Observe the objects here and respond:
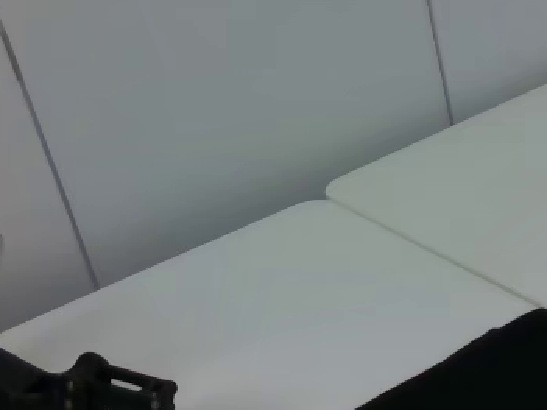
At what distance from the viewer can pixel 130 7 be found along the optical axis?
0.800 meters

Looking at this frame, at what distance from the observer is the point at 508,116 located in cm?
90.9

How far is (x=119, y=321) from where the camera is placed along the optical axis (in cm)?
74.6

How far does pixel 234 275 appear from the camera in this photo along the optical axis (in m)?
0.765

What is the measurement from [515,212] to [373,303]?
0.486 feet

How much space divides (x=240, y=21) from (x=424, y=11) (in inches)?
7.36

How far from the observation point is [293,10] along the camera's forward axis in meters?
0.853

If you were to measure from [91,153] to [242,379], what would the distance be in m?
0.298

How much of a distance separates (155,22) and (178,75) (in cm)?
5.2

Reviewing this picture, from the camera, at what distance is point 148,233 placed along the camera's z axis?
2.885ft

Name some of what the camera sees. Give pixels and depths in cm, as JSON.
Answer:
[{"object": "pale panelled wall", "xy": [215, 3], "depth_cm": 82.6}]

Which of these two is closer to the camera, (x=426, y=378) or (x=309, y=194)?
(x=426, y=378)

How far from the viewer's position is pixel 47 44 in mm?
789

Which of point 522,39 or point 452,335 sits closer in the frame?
point 452,335

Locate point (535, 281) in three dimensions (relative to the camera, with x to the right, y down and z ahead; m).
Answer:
(0.176, 0.051, 0.637)

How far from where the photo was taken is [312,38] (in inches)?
34.22

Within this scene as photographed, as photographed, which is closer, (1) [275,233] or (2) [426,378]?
(2) [426,378]

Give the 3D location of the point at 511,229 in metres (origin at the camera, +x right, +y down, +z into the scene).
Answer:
(0.179, 0.019, 0.709)
